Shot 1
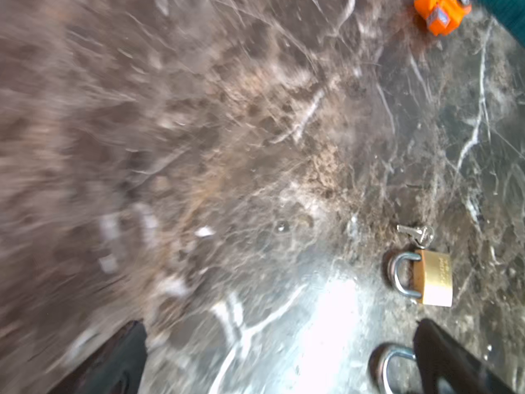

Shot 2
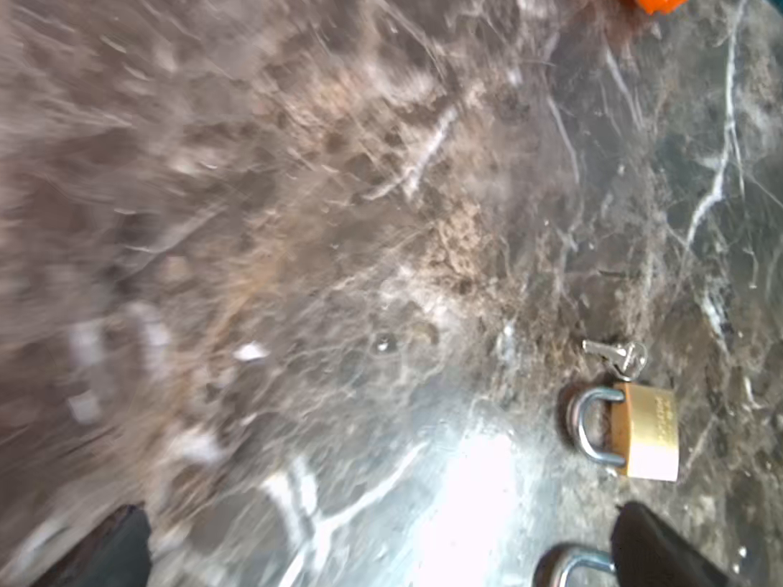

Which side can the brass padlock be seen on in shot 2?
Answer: right
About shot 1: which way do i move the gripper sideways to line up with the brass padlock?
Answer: right
